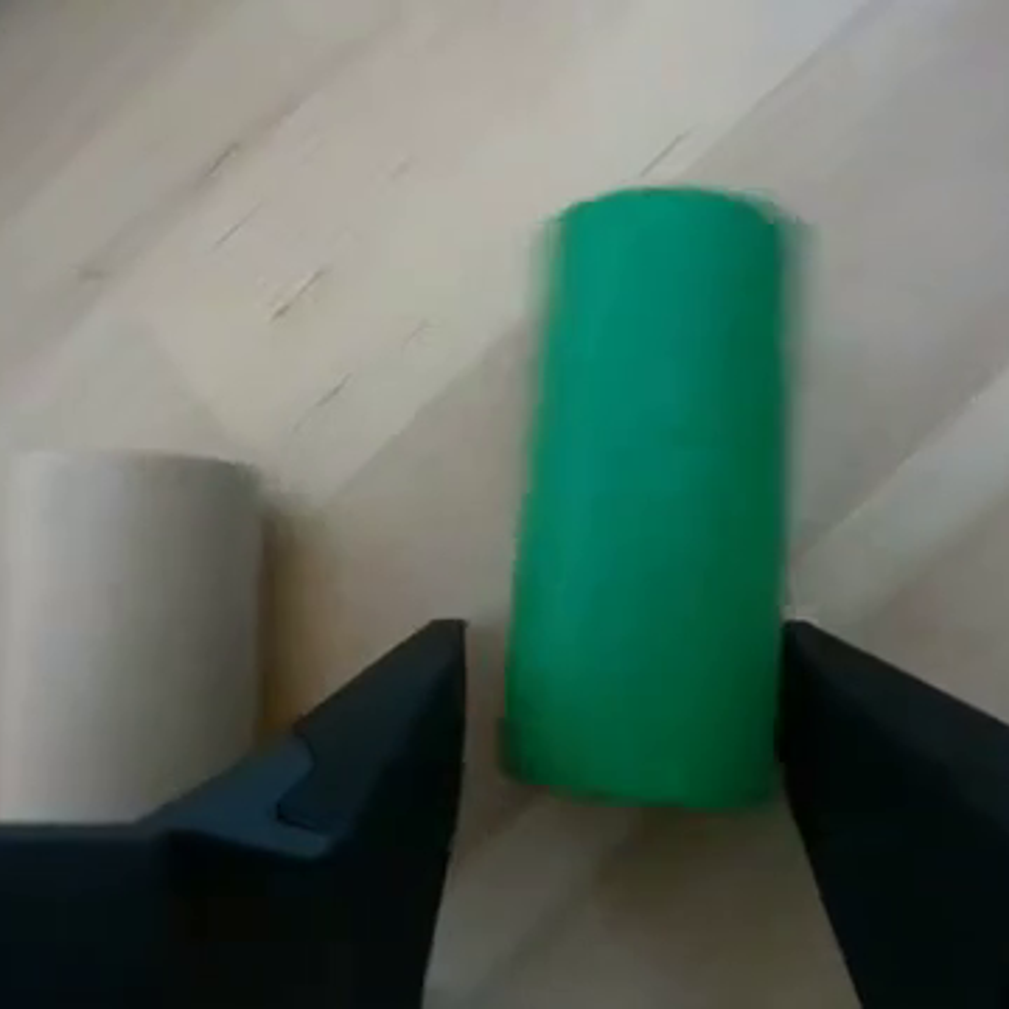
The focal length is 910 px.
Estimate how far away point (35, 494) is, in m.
0.096
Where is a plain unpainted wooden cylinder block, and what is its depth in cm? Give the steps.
Pixel: (127, 690)
Opposite edges: (7, 635), (253, 640)
Span in pixels = √((253 - 7)² + (640 - 635)²) = 246 px
True span ≈ 2.5 cm
Distance from the camera = focal length · true span / span in pixels = 910 · 2.5 / 246 = 9.2 cm
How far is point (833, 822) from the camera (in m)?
0.088
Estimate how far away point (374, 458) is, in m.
0.122
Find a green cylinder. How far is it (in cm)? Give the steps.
Pixel: (651, 545)
Opposite edges: (637, 804), (661, 188)
Span in pixels = √((661 - 637)² + (804 - 188)²) = 616 px
True span ≈ 6.4 cm
Distance from the camera = focal length · true span / span in pixels = 910 · 6.4 / 616 = 9.5 cm
